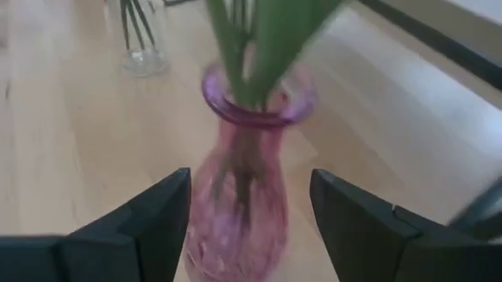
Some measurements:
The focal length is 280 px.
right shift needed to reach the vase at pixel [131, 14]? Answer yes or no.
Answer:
no
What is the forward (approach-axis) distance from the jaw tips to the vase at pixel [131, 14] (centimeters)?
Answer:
21.0
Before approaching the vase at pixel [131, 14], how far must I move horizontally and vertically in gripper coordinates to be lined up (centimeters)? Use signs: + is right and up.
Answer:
[-10.4, 7.3]
